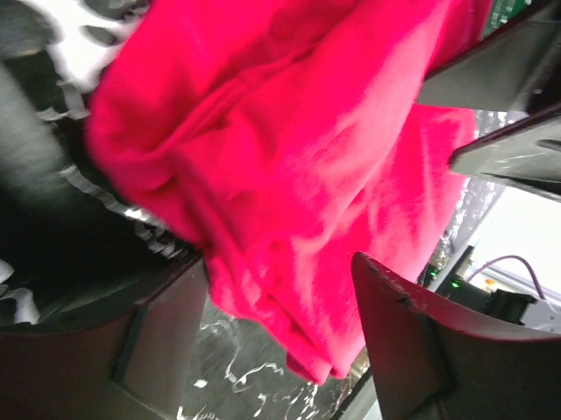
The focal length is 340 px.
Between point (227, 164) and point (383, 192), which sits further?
point (383, 192)

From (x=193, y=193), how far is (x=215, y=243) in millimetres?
24

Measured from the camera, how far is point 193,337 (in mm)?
129

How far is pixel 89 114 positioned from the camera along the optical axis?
0.313 ft

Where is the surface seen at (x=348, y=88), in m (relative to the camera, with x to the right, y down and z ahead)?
(0.022, -0.040, 0.111)

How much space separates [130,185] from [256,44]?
6.4 cm

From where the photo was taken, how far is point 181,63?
0.10 meters

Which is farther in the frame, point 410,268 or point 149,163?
point 410,268

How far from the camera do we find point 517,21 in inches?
6.96

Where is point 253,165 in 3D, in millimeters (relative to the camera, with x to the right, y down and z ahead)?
(-8, -14, 102)

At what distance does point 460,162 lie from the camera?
6.08 inches

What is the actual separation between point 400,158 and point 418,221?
3.9 centimetres

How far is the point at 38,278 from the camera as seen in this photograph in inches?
4.10

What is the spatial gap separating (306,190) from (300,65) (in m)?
0.04

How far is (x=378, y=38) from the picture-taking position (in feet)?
0.38

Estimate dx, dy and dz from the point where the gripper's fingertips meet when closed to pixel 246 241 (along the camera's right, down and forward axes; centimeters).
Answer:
(-1.1, -0.9, -2.3)

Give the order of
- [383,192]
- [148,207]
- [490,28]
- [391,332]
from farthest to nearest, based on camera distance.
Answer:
[490,28]
[383,192]
[148,207]
[391,332]

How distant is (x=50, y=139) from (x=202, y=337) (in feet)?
0.39

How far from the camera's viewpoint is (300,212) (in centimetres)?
12.9

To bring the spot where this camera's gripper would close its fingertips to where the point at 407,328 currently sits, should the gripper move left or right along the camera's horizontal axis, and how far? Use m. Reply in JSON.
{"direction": "right", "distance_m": 0.033}

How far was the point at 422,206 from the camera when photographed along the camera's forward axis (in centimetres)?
20.1

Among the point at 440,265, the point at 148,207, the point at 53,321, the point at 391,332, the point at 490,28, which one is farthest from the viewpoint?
the point at 440,265

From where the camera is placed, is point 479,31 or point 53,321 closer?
point 53,321

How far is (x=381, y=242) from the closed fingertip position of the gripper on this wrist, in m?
0.07

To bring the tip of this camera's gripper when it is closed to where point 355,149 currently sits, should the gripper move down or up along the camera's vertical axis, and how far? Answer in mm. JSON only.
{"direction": "up", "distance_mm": 44}

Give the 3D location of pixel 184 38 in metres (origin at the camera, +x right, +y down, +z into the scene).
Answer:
(-0.029, -0.051, 0.099)

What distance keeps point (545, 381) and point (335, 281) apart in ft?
0.41
